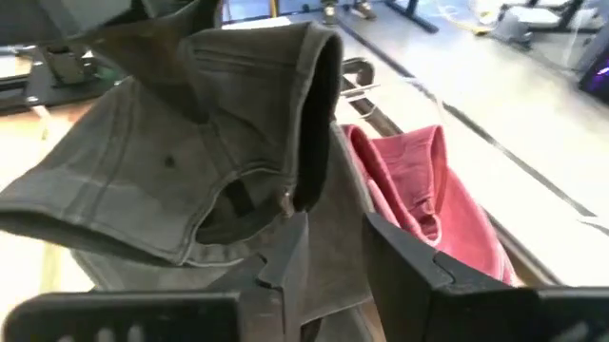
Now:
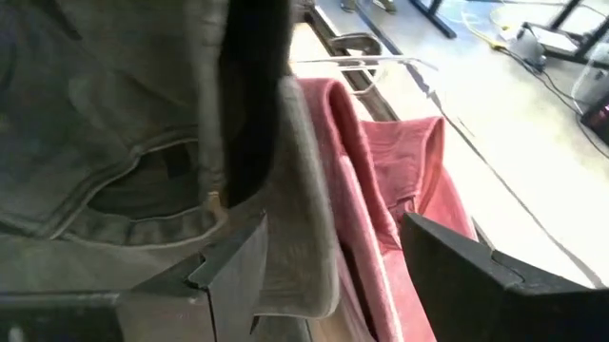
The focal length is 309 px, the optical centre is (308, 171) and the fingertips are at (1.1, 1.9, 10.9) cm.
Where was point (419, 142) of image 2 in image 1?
[423, 150]
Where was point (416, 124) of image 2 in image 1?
[418, 135]
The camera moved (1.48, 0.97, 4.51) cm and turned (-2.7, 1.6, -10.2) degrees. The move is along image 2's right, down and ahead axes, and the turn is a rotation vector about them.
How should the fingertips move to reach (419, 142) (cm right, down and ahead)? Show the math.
In image 1: (423, 150)
Lens distortion: small
Corrected for the turn = (423, 150) rotated by (2.7, -1.6, 10.2) degrees = (417, 156)
Shift in y = 156 − 142 = 14 px
Pixels from centre = 156 − 171 = -15 px
Depth = (focal length × move down − pixels from centre × move ahead) ÷ shift = (309 × 0.97 − (-15) × 4.51) ÷ 14 = (299.73 − (-67.65)) ÷ 14 = 367.38 ÷ 14 = 26.2 cm
Right of the camera = (x − centre x) × depth ÷ focal length = (419 − 308) × 26.2 ÷ 309 = 9.4 cm
Down from the camera = (y − centre y) × depth ÷ focal length = (142 − 171) × 26.2 ÷ 309 = -2.5 cm
From the fingertips = (right, down, depth) − fingertips = (9.4, -2.5, 26.2) − (1.1, 1.9, 10.9) = (8.3, -4.4, 15.3) cm
Between the fingers? no
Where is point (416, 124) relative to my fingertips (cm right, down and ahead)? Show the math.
In image 1: (418, 135)
Lens distortion: small
Corrected for the turn = (418, 135) rotated by (2.7, -1.6, 10.2) degrees = (415, 140)
Shift in y = 140 − 124 = 16 px
Pixels from centre = 140 − 171 = -31 px
Depth = (focal length × move down − pixels from centre × move ahead) ÷ shift = (309 × 0.97 − (-31) × 4.51) ÷ 16 = (299.73 − (-139.81)) ÷ 16 = 439.54 ÷ 16 = 27.5 cm
Right of the camera = (x − centre x) × depth ÷ focal length = (416 − 308) × 27.5 ÷ 309 = 9.6 cm
Down from the camera = (y − centre y) × depth ÷ focal length = (124 − 171) × 27.5 ÷ 309 = -4.2 cm
From the fingertips = (right, down, depth) − fingertips = (9.6, -4.2, 27.5) − (1.1, 1.9, 10.9) = (8.5, -6.1, 16.6) cm
Between the fingers? no
